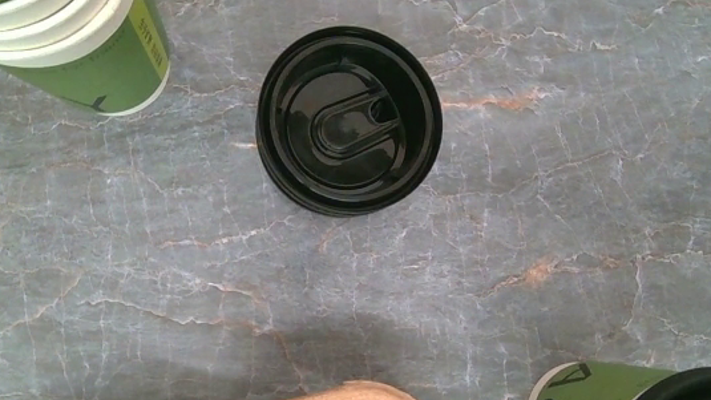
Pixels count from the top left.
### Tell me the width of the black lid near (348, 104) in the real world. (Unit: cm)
8.9 cm

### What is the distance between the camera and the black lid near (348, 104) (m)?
0.266 m

